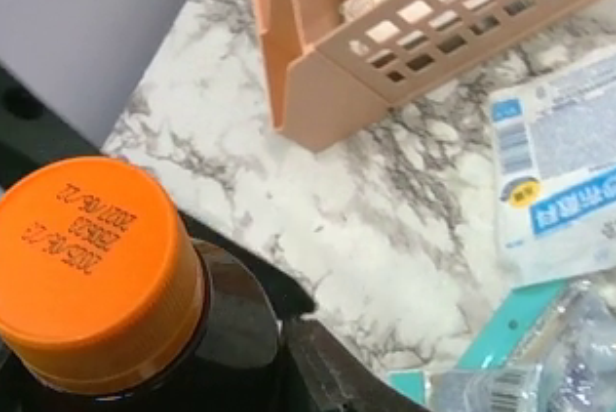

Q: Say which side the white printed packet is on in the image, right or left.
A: right
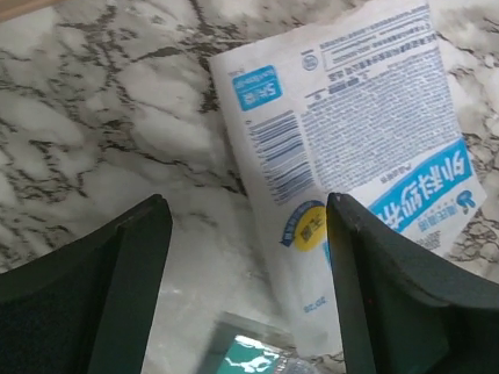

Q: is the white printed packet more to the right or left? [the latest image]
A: right
